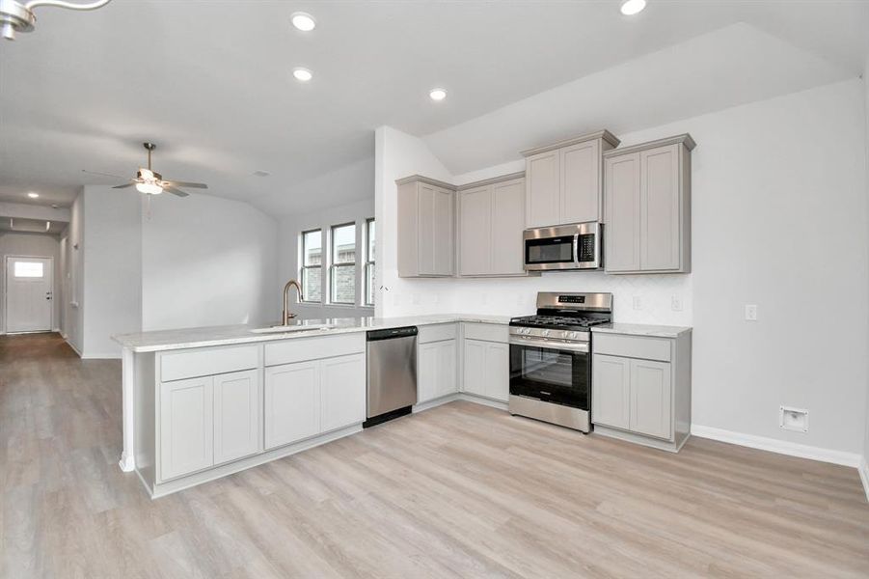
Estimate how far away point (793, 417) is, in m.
2.94
